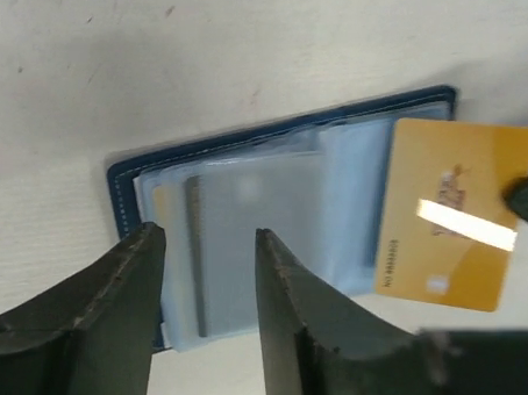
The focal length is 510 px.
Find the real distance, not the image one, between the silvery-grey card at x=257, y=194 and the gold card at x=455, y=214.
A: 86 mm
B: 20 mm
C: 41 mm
A

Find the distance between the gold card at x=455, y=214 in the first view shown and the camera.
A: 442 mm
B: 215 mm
B

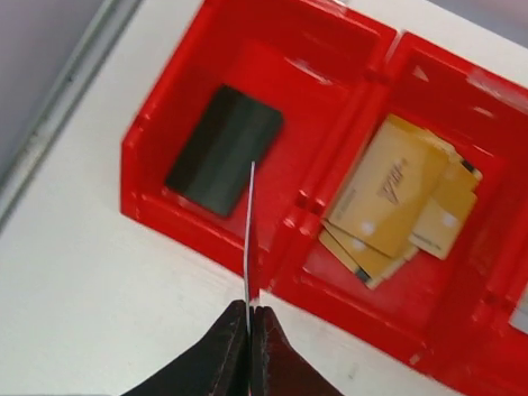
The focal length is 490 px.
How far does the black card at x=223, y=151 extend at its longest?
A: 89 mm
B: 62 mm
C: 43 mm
A

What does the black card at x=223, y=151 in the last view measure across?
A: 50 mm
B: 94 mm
A

